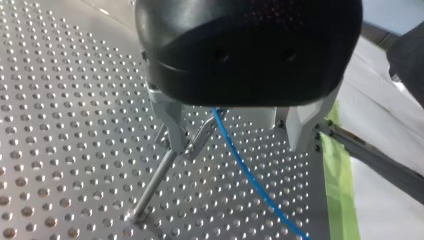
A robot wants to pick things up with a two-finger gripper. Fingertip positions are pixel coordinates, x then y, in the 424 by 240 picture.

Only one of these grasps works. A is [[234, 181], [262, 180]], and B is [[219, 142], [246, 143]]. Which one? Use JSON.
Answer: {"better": "A", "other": "finger_hits_object"}

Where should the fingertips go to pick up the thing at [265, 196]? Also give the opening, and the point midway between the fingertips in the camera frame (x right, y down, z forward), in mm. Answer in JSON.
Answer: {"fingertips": [[239, 183], [253, 173]], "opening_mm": 31, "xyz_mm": [39, 61, 376]}

